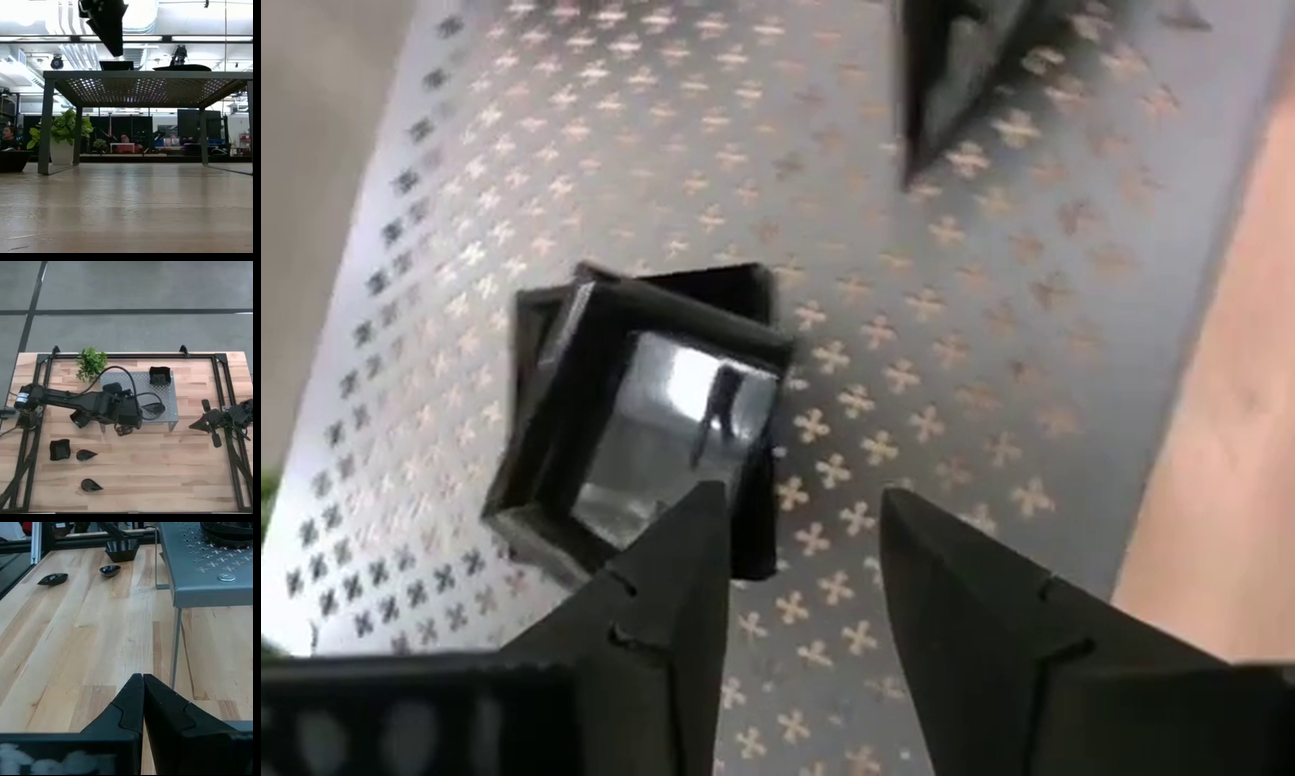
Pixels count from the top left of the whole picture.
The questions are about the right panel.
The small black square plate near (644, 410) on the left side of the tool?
Yes

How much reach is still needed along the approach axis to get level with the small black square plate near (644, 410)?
4 centimetres

